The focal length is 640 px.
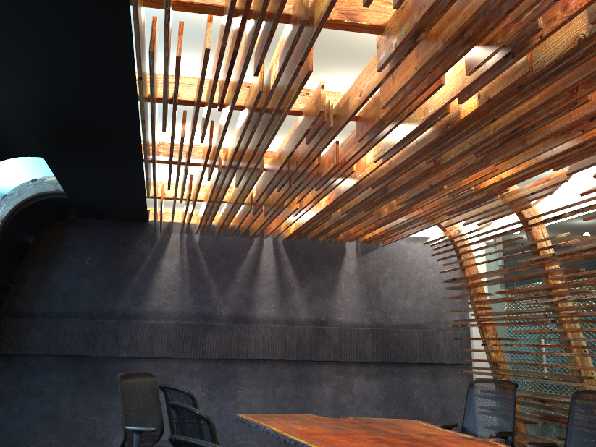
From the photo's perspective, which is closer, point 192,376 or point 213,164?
point 213,164

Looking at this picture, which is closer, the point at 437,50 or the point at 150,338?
the point at 437,50

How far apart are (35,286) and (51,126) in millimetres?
4422

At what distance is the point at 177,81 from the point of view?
3.50 metres

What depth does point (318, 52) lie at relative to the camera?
4.55m

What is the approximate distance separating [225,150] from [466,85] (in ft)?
9.79

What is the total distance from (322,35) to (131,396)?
12.4 ft

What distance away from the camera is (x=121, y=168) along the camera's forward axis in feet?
19.5

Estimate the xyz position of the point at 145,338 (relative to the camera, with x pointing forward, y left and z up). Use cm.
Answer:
(873, 202, -150)

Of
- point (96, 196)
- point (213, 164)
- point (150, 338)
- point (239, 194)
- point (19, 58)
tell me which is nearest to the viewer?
point (19, 58)

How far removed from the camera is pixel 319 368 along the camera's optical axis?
9170 mm

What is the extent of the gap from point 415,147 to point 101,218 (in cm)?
544

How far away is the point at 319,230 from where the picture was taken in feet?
28.2

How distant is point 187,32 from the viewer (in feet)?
14.0

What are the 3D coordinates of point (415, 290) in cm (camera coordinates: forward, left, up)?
(964, -173, -96)

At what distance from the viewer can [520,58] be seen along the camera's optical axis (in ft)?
10.2

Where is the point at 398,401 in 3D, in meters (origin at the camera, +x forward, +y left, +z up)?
(9.32, -1.40, -2.43)

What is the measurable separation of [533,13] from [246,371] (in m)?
7.11

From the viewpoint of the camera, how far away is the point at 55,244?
870cm

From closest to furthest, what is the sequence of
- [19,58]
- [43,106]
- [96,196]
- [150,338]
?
[19,58] < [43,106] < [96,196] < [150,338]

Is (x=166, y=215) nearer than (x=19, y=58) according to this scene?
No

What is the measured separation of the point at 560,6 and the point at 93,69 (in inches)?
101

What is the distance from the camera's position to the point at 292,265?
30.6ft
